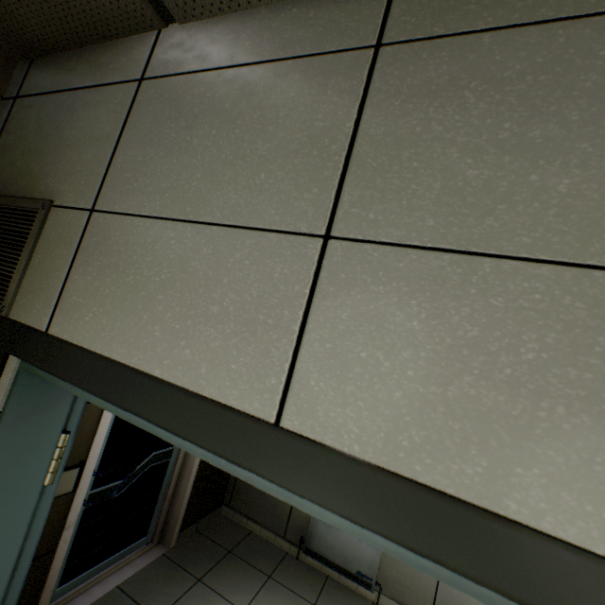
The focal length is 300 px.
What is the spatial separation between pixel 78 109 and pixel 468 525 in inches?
66.1

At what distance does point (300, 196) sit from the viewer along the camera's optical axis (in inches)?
27.8

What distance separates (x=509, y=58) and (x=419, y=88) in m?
0.17

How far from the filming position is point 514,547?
1.41ft

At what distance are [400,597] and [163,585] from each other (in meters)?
2.31

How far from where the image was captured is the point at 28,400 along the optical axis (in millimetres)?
987

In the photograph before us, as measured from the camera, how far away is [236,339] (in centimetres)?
68

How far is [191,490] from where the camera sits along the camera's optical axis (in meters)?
3.24

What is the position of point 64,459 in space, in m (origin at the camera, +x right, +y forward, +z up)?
(-0.93, 1.18, -0.62)

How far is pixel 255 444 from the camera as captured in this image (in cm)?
60

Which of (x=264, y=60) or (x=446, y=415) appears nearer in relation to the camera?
(x=446, y=415)

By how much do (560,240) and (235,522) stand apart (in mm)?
4528

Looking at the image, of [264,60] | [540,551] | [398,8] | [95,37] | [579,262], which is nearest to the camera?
[540,551]

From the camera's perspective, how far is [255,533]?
3672 millimetres

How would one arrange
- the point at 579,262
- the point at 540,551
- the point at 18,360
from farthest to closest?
the point at 18,360, the point at 579,262, the point at 540,551

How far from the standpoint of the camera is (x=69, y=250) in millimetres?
975

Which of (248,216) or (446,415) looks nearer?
(446,415)

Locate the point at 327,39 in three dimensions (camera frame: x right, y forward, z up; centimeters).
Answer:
(6, 78, 68)

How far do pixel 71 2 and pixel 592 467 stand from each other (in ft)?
6.14

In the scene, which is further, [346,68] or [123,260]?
[123,260]

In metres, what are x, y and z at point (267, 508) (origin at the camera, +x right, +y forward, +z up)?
(-0.44, 3.73, -2.53)

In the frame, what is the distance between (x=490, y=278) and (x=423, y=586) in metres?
3.91

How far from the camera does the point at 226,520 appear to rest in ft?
12.4
